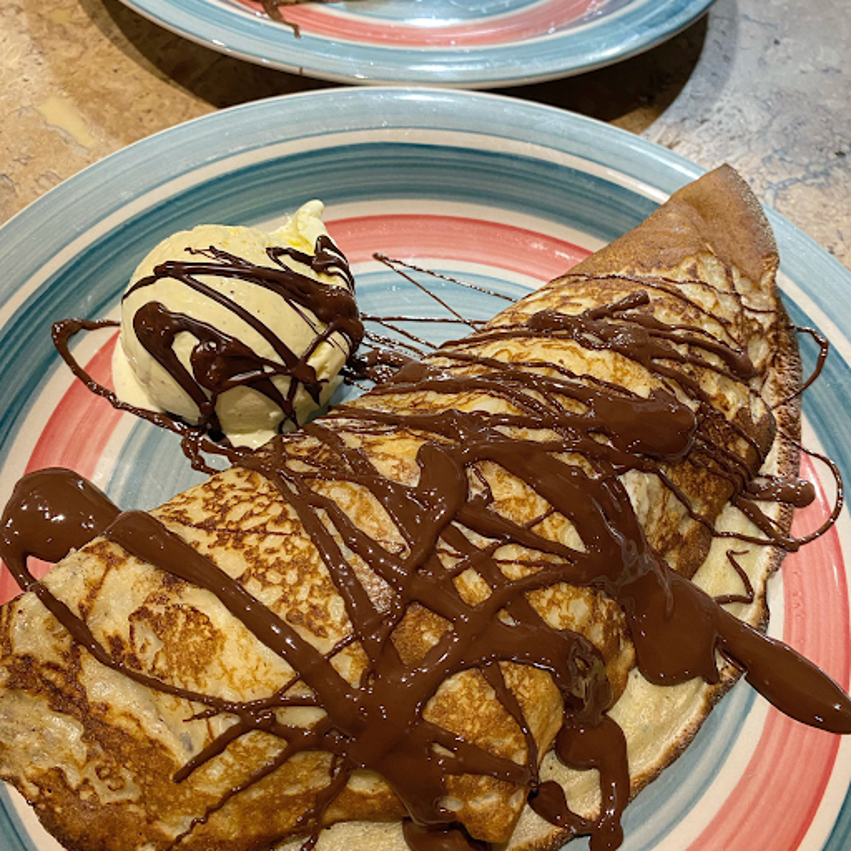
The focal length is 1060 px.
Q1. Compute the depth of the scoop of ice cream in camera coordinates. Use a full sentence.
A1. Along the camera's viewing axis, the scoop of ice cream is 25.7cm out.

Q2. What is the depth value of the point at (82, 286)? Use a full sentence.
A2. From where the picture was taken, the point at (82, 286) is about 28.3cm away.

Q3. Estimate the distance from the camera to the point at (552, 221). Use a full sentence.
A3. Looking through the camera, the point at (552, 221) is about 31.0cm away.

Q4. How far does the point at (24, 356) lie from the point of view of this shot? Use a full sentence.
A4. From where the picture was taken, the point at (24, 356) is about 27.2cm away.

